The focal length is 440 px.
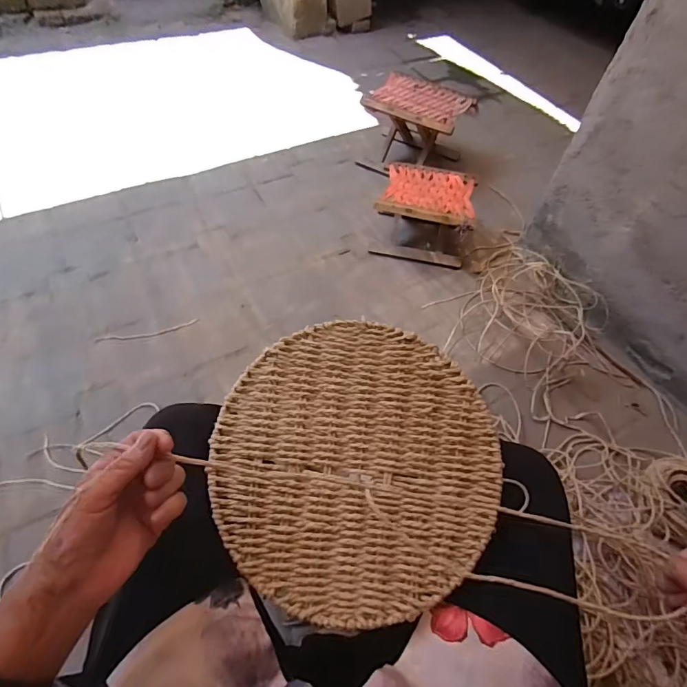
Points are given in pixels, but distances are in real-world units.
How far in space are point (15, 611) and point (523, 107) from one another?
2.489 meters

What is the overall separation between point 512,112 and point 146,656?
7.870 ft

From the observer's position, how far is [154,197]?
4.670 ft

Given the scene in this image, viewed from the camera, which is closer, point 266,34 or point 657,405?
point 657,405

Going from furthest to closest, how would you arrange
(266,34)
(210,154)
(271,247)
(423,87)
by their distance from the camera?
1. (266,34)
2. (210,154)
3. (423,87)
4. (271,247)

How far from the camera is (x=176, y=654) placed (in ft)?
1.127

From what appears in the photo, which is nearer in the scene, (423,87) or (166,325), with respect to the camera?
(166,325)

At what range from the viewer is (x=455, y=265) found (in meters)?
1.336

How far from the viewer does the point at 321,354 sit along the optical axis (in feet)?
1.506

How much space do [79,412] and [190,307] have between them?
1.222 feet

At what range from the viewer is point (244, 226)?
1413 millimetres

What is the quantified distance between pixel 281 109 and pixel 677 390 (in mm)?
1796

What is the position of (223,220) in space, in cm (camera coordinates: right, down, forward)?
(-39.1, -40.0, 142.2)

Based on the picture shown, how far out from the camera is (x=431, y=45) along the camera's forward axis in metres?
2.399

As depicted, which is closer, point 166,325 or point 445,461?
point 445,461

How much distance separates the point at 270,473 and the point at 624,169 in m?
1.103

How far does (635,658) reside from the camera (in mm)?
766

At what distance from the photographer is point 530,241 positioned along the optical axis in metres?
1.361

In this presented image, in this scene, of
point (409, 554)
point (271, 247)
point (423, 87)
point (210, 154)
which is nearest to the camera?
point (409, 554)

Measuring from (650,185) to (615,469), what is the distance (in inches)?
25.78

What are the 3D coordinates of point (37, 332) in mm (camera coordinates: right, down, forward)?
(-773, -27, 1104)

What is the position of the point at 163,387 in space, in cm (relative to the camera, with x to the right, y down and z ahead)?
(-43.5, 10.6, 105.6)

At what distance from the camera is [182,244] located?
134.4 centimetres
